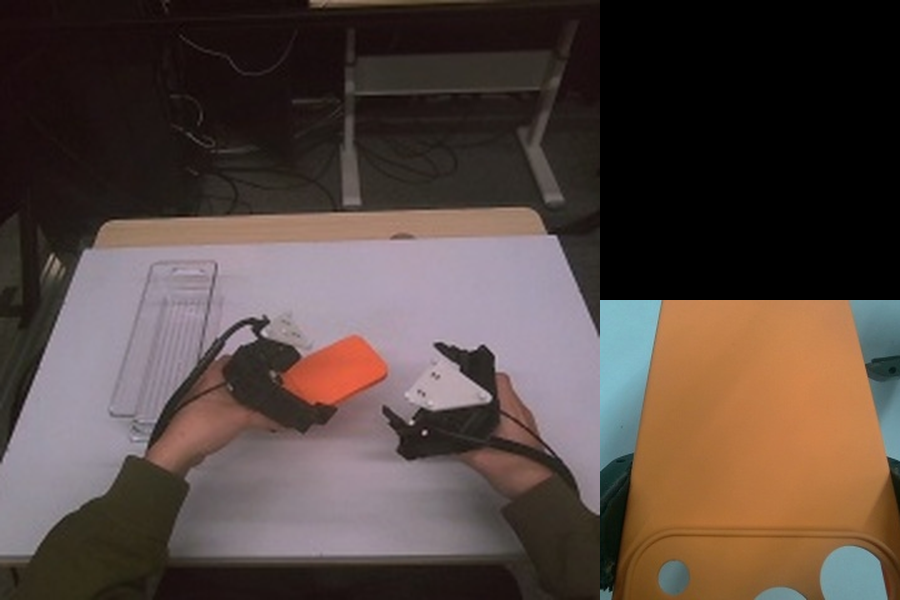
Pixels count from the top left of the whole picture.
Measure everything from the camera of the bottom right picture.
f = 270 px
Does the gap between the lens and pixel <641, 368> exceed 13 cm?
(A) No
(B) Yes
B
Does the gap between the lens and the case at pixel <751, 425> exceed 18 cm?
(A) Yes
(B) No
B
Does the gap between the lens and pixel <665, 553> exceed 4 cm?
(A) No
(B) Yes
B
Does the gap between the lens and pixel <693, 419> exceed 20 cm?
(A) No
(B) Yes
A
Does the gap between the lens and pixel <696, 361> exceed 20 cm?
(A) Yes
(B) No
B
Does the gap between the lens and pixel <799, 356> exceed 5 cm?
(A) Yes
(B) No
A
